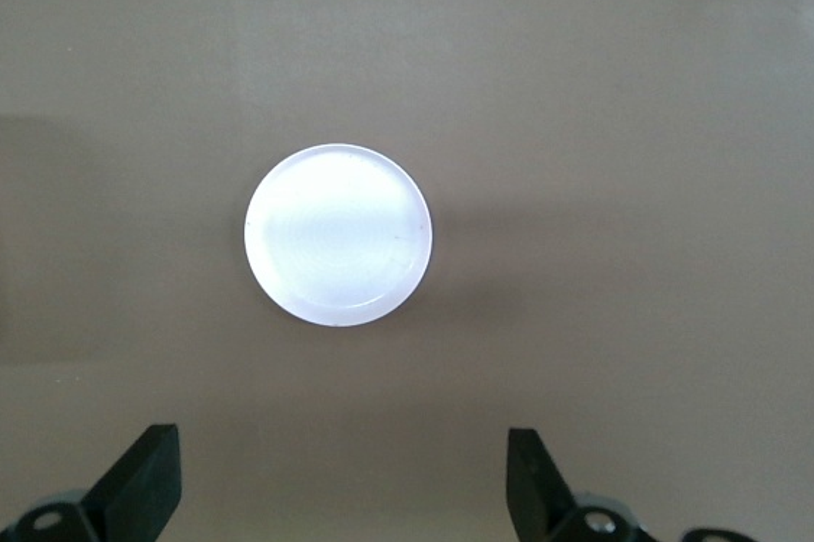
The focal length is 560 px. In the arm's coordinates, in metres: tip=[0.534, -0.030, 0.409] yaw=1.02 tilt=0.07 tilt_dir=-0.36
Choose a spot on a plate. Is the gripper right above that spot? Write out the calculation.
Plate: at (336, 220)
Where the gripper would land: (366, 222)
Gap right in the image ≈ -0.031 m
Gap up in the image ≈ 0.002 m
Image right, in the arm's axes = (cos(yaw), sin(yaw)) = (cos(1.02), sin(1.02)) = (0.523, 0.852)
Image up, in the arm's axes = (-sin(yaw), cos(yaw)) = (-0.852, 0.523)
Move = gap right × image right + gap up × image up = -0.031 × (0.523, 0.852) + 0.002 × (-0.852, 0.523) = (-0.018, -0.025) m
Target = tip + move = (0.534, -0.030) + (-0.018, -0.025) = (0.516, -0.055) m
Length of the move = √((-0.018)² + (-0.025)²) = 0.031 m
Lined up (within 0.02 m)? 0.031 ≥ 0.02, so no
